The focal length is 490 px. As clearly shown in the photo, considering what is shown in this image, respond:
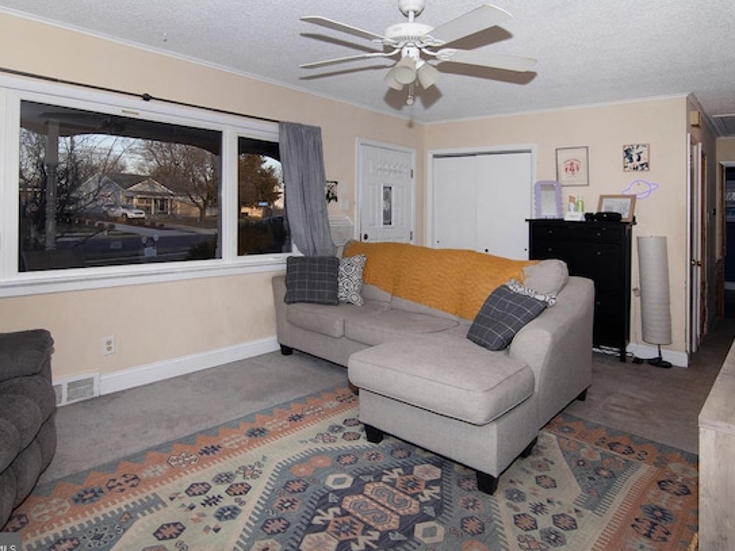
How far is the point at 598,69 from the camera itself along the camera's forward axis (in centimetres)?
378

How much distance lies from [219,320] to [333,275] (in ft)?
3.38

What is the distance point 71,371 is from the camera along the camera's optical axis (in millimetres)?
3256

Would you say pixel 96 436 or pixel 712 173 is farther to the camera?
pixel 712 173

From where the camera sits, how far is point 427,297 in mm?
3833

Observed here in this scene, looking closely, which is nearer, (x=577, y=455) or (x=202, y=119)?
(x=577, y=455)

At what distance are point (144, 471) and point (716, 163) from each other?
24.3ft

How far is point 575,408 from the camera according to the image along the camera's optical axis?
3.28 m

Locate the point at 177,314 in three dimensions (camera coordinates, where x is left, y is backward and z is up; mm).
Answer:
(1493, -3836, -309)

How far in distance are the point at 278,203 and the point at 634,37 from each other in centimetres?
304

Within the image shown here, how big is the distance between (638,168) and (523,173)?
1130 millimetres

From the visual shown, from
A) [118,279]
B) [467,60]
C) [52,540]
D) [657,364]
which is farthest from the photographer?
[657,364]

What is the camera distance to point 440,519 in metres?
2.07

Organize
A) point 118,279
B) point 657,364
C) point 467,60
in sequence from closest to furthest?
point 467,60, point 118,279, point 657,364

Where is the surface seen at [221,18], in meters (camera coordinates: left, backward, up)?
(0.88, -2.92, 1.54)

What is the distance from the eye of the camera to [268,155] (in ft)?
14.6

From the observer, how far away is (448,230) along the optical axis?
602cm

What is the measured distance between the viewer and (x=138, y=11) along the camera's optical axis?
9.38ft

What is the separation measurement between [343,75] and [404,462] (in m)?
3.08

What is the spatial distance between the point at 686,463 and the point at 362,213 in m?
3.65

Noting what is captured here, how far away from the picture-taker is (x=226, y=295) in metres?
4.15

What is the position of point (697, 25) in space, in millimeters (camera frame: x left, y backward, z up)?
(-1926, -2876, 1461)

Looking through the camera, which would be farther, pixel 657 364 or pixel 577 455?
pixel 657 364
